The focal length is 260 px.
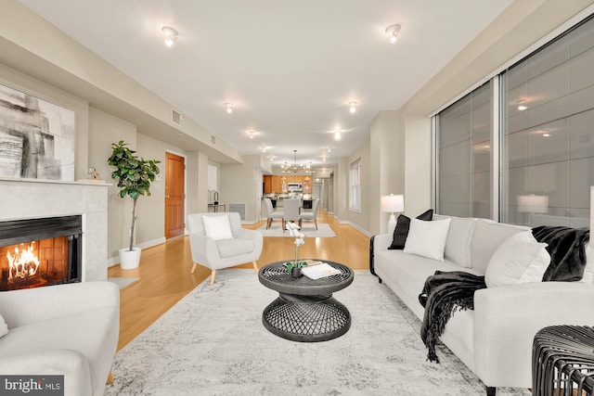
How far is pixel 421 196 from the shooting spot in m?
4.57

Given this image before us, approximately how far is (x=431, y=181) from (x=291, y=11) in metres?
3.52

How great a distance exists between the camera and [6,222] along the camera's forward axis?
2.21 metres

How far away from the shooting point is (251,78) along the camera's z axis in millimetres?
3598

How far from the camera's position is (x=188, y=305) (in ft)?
8.41

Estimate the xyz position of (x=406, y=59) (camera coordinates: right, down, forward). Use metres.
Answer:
(1.30, -1.64, 3.12)

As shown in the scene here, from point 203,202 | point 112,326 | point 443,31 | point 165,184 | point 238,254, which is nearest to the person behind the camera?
point 112,326

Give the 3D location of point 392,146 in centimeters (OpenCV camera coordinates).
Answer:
(182, -99, 502)

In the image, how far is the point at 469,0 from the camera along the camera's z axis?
7.14 ft

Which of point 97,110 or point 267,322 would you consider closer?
point 267,322

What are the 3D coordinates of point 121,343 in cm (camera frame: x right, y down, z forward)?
(-128, 106, 192)

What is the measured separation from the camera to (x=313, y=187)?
48.4 feet

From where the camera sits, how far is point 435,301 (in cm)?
173

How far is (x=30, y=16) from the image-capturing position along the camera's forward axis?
90.4 inches

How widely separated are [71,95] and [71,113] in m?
0.26

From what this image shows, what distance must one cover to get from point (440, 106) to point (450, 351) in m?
3.48

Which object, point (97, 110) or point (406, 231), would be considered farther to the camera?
point (97, 110)

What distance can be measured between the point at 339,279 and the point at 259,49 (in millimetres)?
2537

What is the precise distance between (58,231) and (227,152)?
5615mm

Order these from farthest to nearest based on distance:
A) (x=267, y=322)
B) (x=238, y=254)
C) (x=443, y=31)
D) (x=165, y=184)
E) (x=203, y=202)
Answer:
1. (x=203, y=202)
2. (x=165, y=184)
3. (x=238, y=254)
4. (x=443, y=31)
5. (x=267, y=322)

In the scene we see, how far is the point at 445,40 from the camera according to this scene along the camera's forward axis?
274cm

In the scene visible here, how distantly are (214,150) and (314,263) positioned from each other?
5614mm
